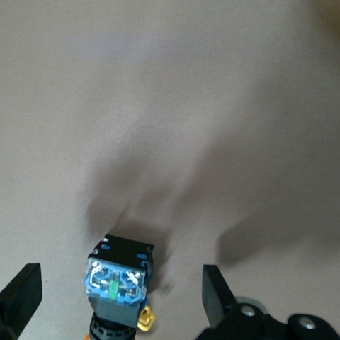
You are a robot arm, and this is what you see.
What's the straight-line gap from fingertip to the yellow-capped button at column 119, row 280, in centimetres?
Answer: 2.3 cm
